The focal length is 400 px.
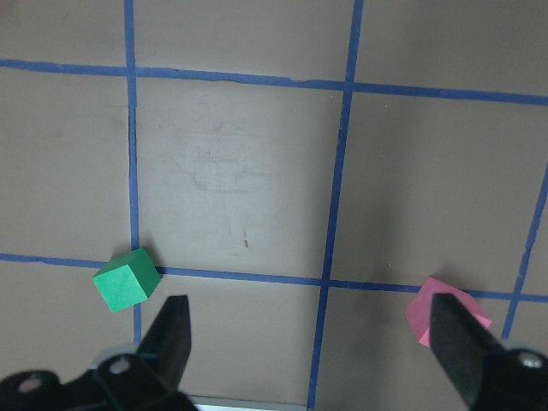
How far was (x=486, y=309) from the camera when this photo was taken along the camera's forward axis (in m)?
0.510

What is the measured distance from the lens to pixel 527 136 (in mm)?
446

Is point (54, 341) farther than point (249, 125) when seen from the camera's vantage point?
Yes

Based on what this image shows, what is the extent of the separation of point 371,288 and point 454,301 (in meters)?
0.385

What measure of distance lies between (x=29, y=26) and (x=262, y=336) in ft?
1.491

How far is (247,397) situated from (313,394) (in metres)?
0.092

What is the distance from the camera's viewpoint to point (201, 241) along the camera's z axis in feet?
1.624

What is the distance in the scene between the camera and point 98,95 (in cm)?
44.8

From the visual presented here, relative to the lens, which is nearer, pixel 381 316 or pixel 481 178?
pixel 481 178

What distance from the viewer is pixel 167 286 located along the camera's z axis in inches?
20.24

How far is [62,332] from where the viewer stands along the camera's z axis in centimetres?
53.9

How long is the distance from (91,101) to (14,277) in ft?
0.847

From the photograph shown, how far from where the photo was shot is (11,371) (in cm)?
56.0

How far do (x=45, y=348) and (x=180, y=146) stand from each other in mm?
345

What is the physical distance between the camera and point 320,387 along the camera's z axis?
0.552 metres

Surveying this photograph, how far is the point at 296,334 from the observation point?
52.9 centimetres

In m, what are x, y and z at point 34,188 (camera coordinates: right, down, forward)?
(-0.297, -0.019, 0.481)

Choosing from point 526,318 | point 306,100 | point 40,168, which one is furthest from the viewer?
point 526,318

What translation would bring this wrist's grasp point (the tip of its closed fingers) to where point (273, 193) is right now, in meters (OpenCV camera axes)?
(-0.020, -0.052, 0.315)

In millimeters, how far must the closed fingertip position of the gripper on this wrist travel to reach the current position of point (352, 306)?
376

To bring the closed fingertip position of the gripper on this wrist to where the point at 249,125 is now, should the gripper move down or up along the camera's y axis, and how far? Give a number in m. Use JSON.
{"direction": "up", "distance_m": 0.128}

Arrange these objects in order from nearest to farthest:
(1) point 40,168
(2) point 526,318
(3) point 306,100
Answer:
(3) point 306,100 → (1) point 40,168 → (2) point 526,318

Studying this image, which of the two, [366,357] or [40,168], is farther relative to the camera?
[366,357]

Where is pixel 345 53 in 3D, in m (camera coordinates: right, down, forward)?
(0.069, -0.161, 0.427)

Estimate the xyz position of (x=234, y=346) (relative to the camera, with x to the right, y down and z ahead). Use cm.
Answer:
(-6.3, 19.1, 53.7)

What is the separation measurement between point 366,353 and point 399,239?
0.545 ft

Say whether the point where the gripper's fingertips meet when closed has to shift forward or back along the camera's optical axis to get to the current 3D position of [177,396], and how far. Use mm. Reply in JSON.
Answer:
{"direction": "back", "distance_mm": 78}
